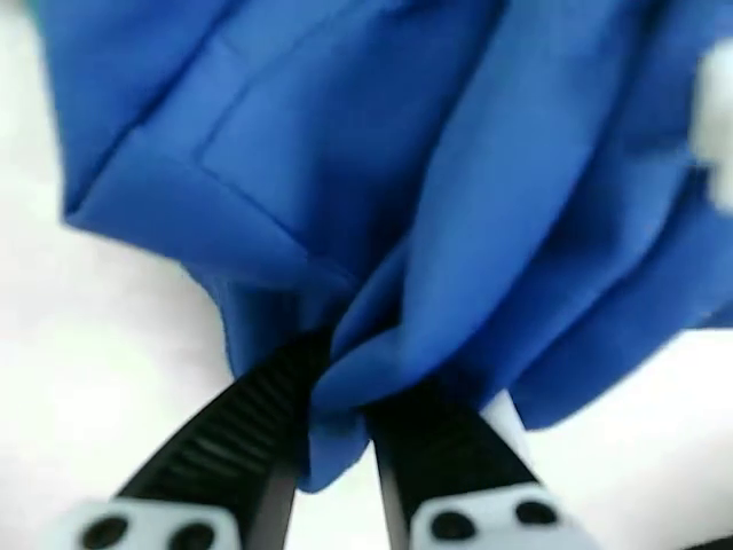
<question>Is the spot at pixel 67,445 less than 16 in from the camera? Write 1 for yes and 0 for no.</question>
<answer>1</answer>
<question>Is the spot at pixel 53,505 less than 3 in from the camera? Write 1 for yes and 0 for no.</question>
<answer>0</answer>
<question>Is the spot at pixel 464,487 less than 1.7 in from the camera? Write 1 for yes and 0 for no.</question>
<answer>0</answer>
